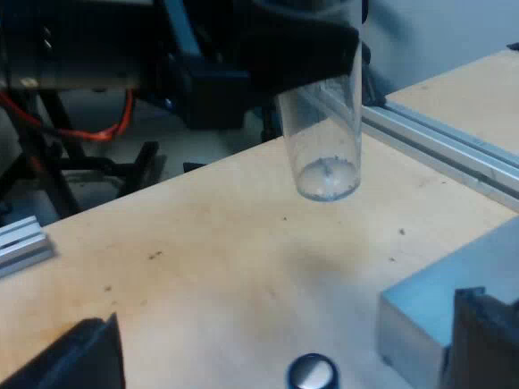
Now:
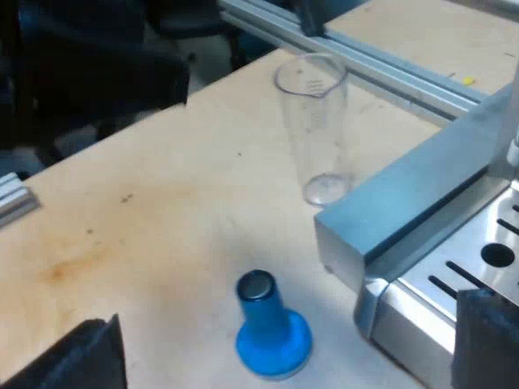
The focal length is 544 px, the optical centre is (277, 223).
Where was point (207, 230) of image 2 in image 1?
[243, 299]
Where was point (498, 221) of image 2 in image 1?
out of view
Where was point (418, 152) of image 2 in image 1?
[502, 231]
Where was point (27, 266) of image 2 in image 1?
[31, 321]
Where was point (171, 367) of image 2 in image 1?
out of view
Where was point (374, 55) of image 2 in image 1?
[438, 128]
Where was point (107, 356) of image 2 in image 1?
on the gripper
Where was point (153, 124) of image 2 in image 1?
[190, 180]
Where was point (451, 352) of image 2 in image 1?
out of view
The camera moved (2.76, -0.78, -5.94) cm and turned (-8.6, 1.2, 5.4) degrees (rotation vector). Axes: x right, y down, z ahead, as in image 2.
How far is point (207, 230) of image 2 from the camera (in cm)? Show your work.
Same point in image 1: (243, 299)
Lens distortion: small
Corrected for the turn = (243, 299) rotated by (8.6, -1.2, -5.4) degrees = (235, 220)
Parallax in x = 235 - 207 = 28 px
Pixels from centre = 235 - 277 = -42 px
Depth = (focal length * move right - pixels from centre * move ahead) / parallax = (544 * 2.76 - (-42) * (-5.94)) / 28 = (1501.44 - 249.48) / 28 = 1251.96 / 28 = 44.7 cm
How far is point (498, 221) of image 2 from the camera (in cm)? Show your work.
Same point in image 1: out of view, so can't triangulate
Estimated depth: about 34.4 cm
